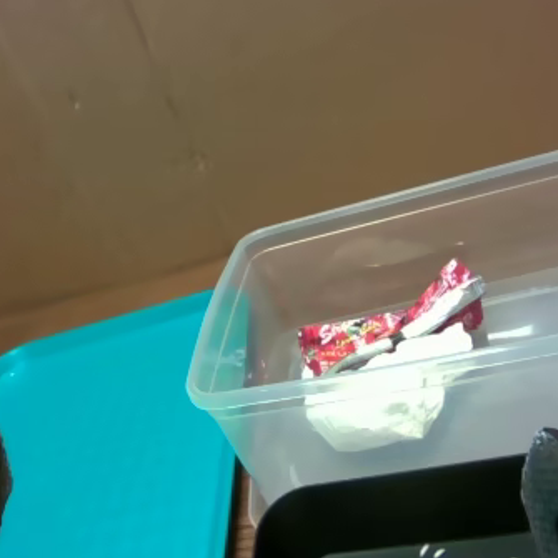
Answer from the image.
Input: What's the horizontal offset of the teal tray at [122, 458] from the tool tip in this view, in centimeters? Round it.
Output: Roughly 10 cm to the left for the teal tray.
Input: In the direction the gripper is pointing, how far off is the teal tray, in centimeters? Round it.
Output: Something like 22 cm.
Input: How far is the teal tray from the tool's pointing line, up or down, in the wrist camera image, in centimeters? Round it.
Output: Just 22 cm down.
